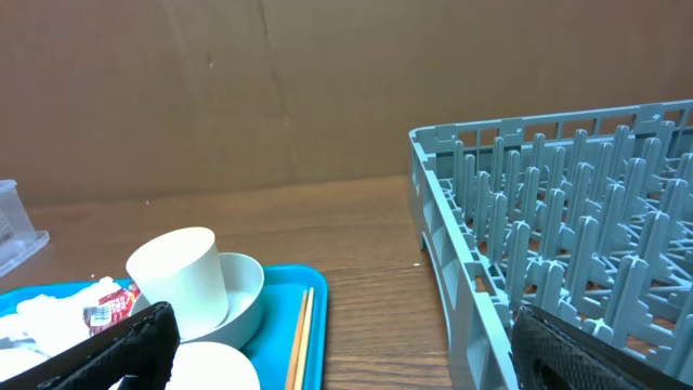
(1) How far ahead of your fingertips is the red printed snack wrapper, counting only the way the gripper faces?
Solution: Approx. 201 mm
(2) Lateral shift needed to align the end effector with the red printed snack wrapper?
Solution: 241 mm left
